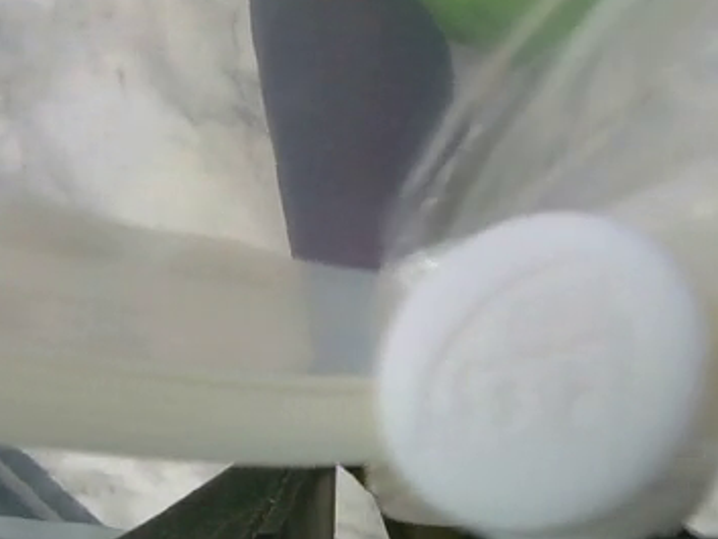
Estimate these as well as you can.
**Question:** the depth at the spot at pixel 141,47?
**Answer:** 32.6 centimetres

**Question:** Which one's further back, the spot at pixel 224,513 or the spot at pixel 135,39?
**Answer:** The spot at pixel 135,39

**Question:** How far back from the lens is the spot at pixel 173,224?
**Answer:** 32.1 centimetres

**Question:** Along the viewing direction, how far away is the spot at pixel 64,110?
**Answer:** 34.6 centimetres

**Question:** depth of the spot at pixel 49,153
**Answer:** 35.1 centimetres

